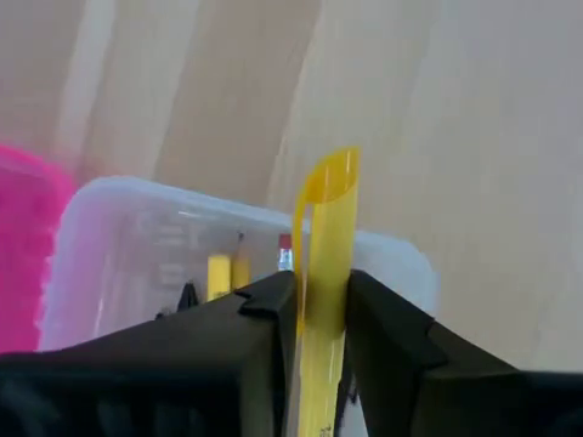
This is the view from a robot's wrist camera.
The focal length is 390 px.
Report the depth value at the spot at [463, 34]. In inches, please.
=> approximately 6.8 inches
Report the depth value at the spot at [74, 339]. In inches, please.
=> approximately 6.5 inches
Report the depth value at the spot at [145, 287]. In inches, please.
=> approximately 6.6 inches
Report the depth value at the spot at [332, 322]. In inches, please.
=> approximately 4.0 inches
Report the depth value at the spot at [380, 251]. In inches, please.
=> approximately 6.9 inches
